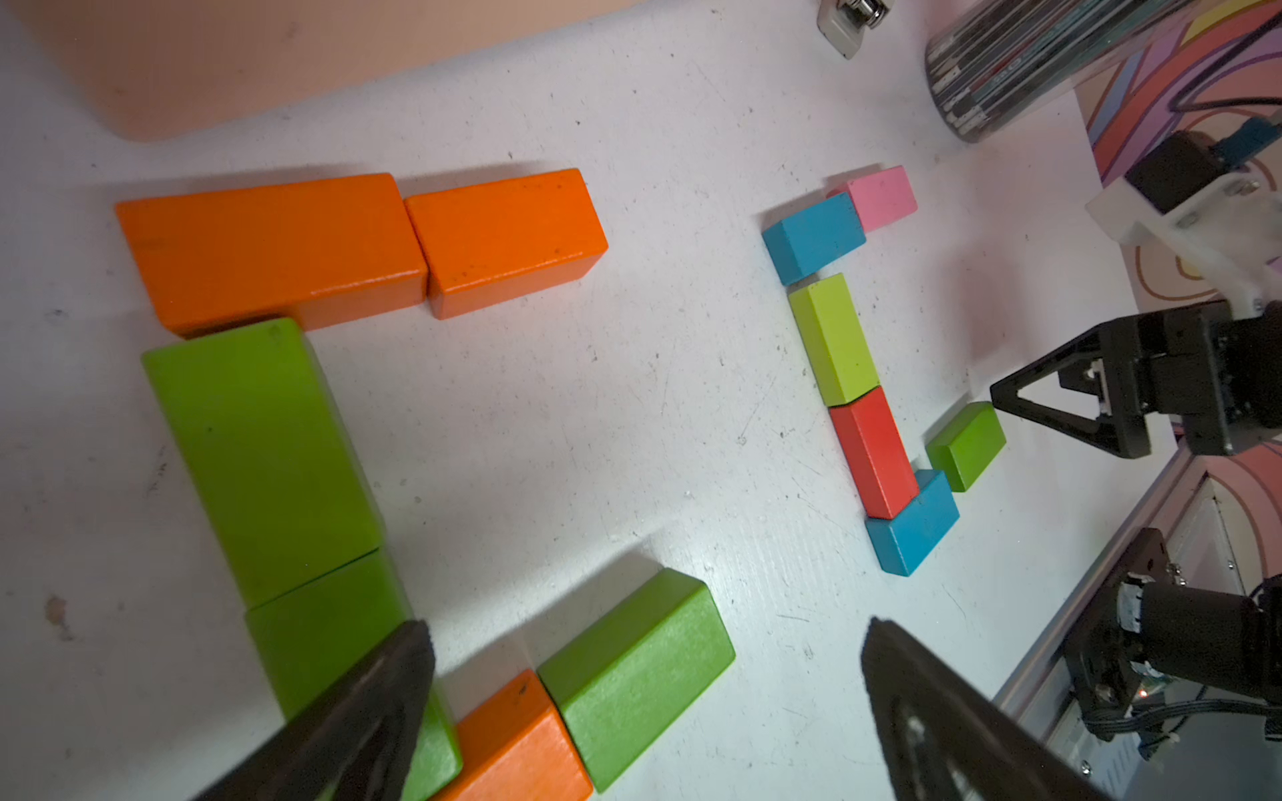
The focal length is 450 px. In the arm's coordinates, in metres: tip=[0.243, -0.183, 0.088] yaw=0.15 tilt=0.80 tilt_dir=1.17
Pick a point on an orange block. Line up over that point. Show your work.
Orange block: pixel (309, 251)
Spot straight below the gripper: (545, 582)
Gap right in the image ≈ -0.074 m
Gap up in the image ≈ 0.087 m
Image right, in the arm's axes = (cos(yaw), sin(yaw)) = (cos(0.15), sin(0.15)) = (0.989, 0.149)
Image up, in the arm's axes = (-sin(yaw), cos(yaw)) = (-0.149, 0.989)
Move = gap right × image right + gap up × image up = -0.074 × (0.989, 0.149) + 0.087 × (-0.149, 0.989) = (-0.086, 0.075) m
Goal = tip + move = (0.243, -0.183) + (-0.086, 0.075) = (0.157, -0.108) m
Distance to move = √((-0.086)² + 0.075²) = 0.114 m
Lined up before moving (within 0.02 m)? 0.114 ≥ 0.02, so no
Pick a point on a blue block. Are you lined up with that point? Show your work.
Blue block: pixel (905, 538)
Spot straight below the gripper: (545, 582)
Gap right in the image ≈ 0.187 m
Gap up in the image ≈ 0.005 m
Image right, in the arm's axes = (cos(yaw), sin(yaw)) = (cos(0.15), sin(0.15)) = (0.989, 0.149)
Image up, in the arm's axes = (-sin(yaw), cos(yaw)) = (-0.149, 0.989)
Move = gap right × image right + gap up × image up = 0.187 × (0.989, 0.149) + 0.005 × (-0.149, 0.989) = (0.184, 0.033) m
Goal = tip + move = (0.243, -0.183) + (0.184, 0.033) = (0.427, -0.150) m
Distance to move = √(0.184² + 0.033²) = 0.187 m
Lined up (within 0.02 m)? 0.187 ≥ 0.02, so no
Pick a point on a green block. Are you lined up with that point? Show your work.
Green block: pixel (638, 665)
Spot straight below the gripper: (545, 582)
Gap right in the image ≈ 0.023 m
Gap up in the image ≈ -0.021 m
Image right, in the arm's axes = (cos(yaw), sin(yaw)) = (cos(0.15), sin(0.15)) = (0.989, 0.149)
Image up, in the arm's axes = (-sin(yaw), cos(yaw)) = (-0.149, 0.989)
Move = gap right × image right + gap up × image up = 0.023 × (0.989, 0.149) + (-0.021) × (-0.149, 0.989) = (0.026, -0.017) m
Goal = tip + move = (0.243, -0.183) + (0.026, -0.017) = (0.269, -0.200) m
Distance to move = √(0.026² + (-0.017)²) = 0.031 m
Lined up (within 0.02 m)? 0.031 ≥ 0.02, so no
